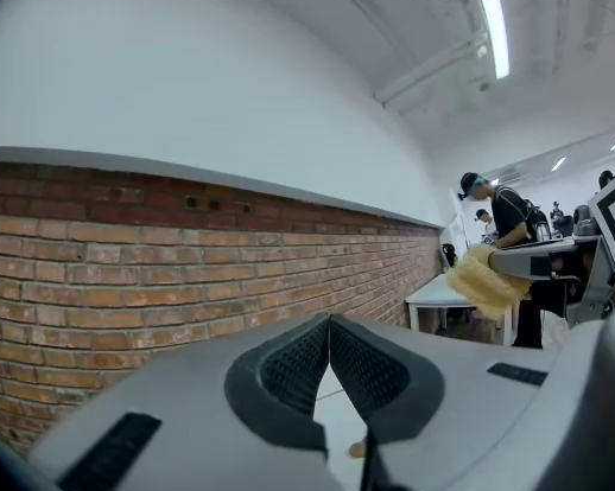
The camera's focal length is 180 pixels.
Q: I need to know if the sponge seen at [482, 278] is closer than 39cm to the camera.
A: Yes
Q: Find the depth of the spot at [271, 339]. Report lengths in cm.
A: 8.4cm
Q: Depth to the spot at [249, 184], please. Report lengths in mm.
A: 569mm
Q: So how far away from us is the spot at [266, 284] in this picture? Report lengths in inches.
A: 25.9in
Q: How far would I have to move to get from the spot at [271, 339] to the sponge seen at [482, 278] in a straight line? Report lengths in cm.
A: 24.0cm
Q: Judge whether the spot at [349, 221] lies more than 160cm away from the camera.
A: No
